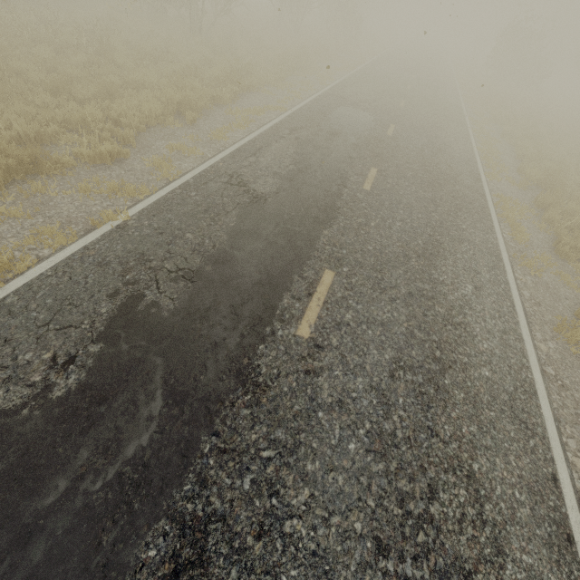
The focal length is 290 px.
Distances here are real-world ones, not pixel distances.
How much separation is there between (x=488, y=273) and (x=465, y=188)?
4235 mm

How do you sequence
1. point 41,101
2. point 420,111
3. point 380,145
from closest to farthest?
point 41,101 < point 380,145 < point 420,111

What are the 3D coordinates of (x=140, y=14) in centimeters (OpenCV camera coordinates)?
(-820, -1508, 1585)

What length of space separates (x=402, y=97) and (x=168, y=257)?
55.6ft

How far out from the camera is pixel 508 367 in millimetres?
4516

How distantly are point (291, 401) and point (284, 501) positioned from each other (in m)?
0.95

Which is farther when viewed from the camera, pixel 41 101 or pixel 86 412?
pixel 41 101

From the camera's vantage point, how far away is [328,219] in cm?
607

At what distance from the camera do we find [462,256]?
6.31 m

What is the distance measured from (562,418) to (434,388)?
2.17 metres

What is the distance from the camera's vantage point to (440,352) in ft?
14.3

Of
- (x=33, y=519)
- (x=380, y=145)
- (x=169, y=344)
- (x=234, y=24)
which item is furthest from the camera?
(x=234, y=24)

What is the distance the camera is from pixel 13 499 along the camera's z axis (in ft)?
7.72

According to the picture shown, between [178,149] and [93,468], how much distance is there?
6998mm

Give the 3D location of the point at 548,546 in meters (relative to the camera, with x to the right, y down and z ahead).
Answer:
(2.67, 2.66, 3.00)

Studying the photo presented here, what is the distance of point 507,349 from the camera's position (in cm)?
477

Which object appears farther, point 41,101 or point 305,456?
point 41,101

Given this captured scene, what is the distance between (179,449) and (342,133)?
33.5ft

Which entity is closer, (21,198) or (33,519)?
(33,519)

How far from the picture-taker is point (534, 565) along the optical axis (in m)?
2.85

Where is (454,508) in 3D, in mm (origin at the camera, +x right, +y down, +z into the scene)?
(1703, 2266, 3002)

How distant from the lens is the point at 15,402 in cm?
282
